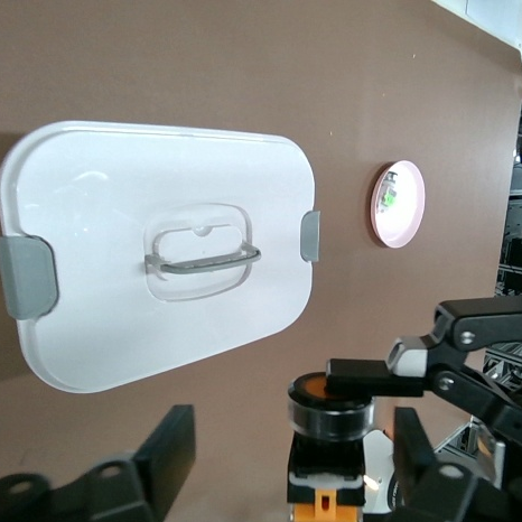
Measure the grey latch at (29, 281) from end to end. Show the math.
True size ≈ 6.4 cm
Opposite edges: (22, 236), (35, 317)
Size in pixels = √((35 − 22)² + (317 − 236)²) = 82 px
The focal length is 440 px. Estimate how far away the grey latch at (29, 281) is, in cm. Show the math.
Distance from the camera = focal length × true size / size in pixels = 440 × 6.4 / 82 = 34.3 cm
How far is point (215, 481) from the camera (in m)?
0.723
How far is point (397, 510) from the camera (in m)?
0.090
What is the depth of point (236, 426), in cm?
73.4
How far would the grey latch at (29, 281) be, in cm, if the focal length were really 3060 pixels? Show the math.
Distance from the camera = focal length × true size / size in pixels = 3060 × 6.4 / 82 = 238.8 cm
